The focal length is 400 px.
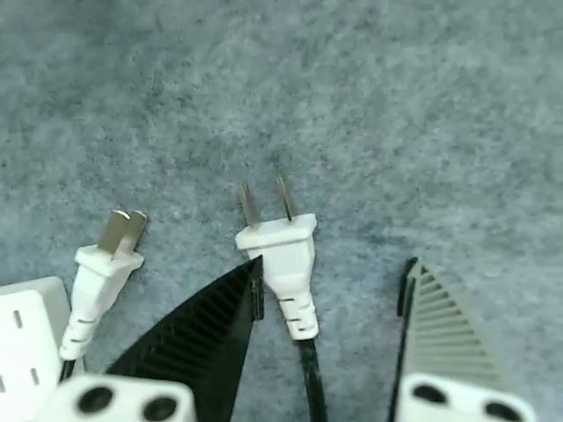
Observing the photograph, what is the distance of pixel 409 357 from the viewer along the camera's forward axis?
8.5 cm

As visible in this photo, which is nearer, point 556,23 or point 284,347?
point 556,23

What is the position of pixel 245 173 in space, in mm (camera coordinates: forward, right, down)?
(153, -14, -14)

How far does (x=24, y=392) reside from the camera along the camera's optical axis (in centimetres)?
16.7

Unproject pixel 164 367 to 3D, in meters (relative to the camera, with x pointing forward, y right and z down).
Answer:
(0.084, -0.025, 0.033)

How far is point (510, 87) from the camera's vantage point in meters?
0.13

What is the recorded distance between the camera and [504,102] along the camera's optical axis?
12.9 centimetres

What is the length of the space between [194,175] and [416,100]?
0.09m

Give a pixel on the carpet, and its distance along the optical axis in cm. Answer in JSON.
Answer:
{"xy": [396, 105], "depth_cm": 13.7}

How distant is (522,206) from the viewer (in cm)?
13.3

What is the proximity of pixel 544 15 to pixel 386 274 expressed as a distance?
9.8cm

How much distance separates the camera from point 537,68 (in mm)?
125

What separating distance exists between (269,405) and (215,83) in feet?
0.43

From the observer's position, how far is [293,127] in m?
0.15

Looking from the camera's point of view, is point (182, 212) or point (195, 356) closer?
point (195, 356)

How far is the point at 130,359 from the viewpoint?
8.4 centimetres

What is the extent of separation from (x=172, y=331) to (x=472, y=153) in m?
0.11
